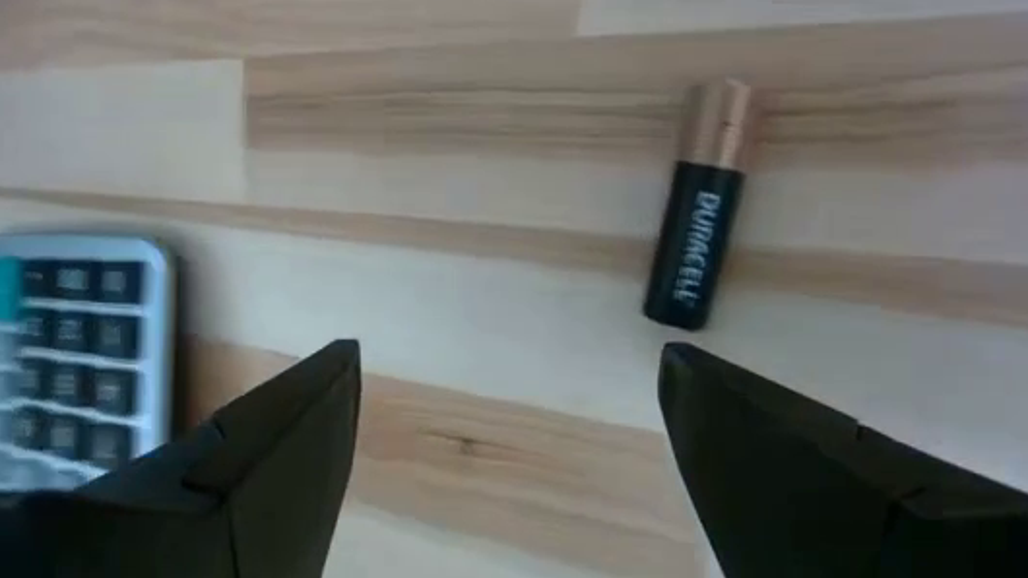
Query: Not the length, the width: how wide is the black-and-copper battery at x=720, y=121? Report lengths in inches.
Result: 0.5 in
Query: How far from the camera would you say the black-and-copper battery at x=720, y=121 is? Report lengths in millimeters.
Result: 117 mm
